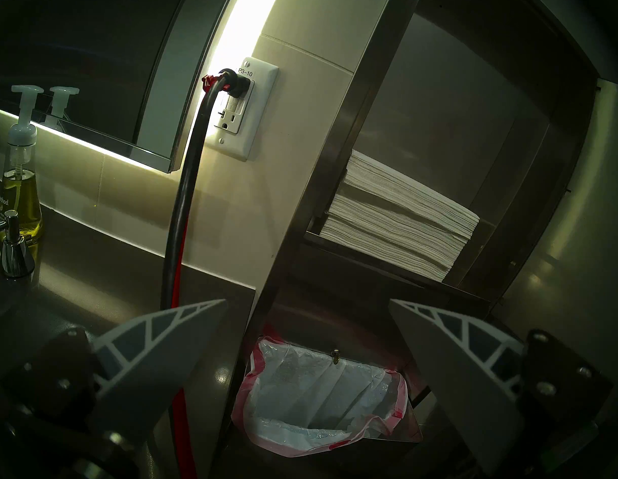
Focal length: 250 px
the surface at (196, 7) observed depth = 19.6 cm
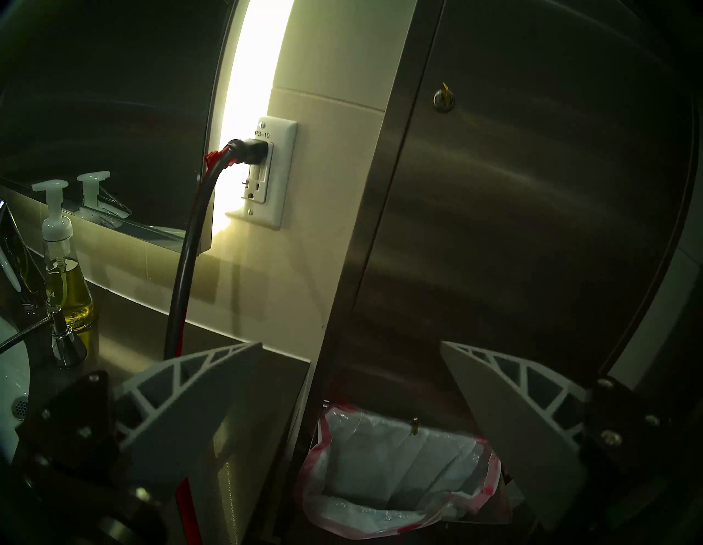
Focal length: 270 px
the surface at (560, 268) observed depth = 31.2 cm
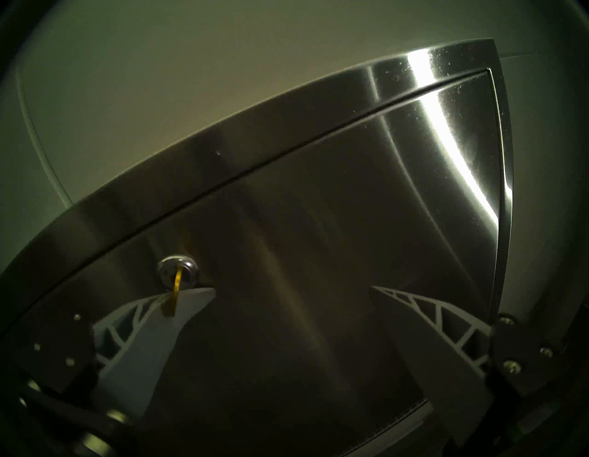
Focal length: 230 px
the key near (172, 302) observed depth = 8.1 cm
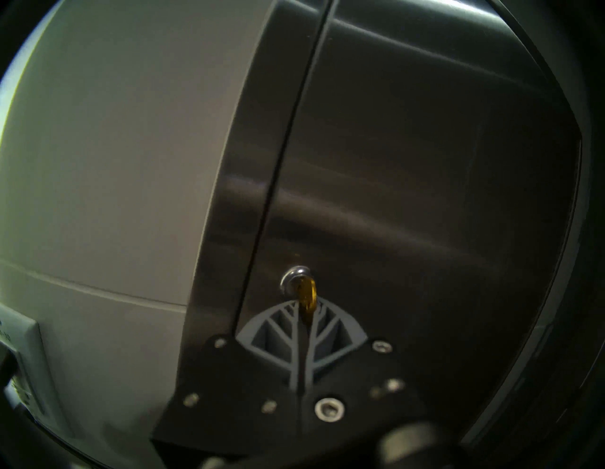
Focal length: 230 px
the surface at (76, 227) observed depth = 7.6 cm
